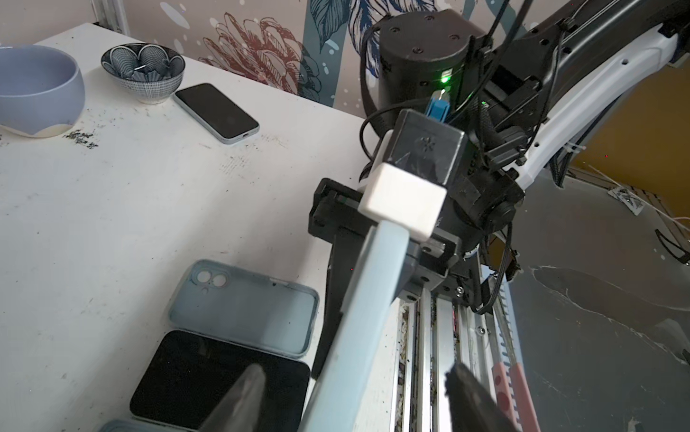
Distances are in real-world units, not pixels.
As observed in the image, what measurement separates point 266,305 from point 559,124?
37.9 cm

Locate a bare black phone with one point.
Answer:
(217, 385)

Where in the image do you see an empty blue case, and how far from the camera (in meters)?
[247,305], 0.368 meters

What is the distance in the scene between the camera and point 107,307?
0.337 meters

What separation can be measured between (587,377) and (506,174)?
264 millimetres

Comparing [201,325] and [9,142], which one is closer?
[201,325]

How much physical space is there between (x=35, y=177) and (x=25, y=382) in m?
0.241

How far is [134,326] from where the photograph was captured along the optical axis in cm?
33.2

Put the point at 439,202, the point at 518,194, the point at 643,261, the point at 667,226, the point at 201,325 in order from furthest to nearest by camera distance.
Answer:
the point at 667,226
the point at 643,261
the point at 518,194
the point at 201,325
the point at 439,202

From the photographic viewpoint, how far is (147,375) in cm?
30.3

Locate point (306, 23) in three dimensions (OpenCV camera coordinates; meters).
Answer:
(-0.075, -0.357, 0.612)

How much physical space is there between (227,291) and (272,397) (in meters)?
0.116

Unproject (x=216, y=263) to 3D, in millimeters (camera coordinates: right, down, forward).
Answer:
(-151, 51, 387)

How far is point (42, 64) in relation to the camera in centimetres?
44.7

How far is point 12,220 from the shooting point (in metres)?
0.368

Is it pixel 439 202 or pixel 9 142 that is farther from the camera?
pixel 9 142

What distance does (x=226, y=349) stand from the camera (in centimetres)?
33.2

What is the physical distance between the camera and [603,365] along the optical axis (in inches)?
16.59

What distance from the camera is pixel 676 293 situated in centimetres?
53.8
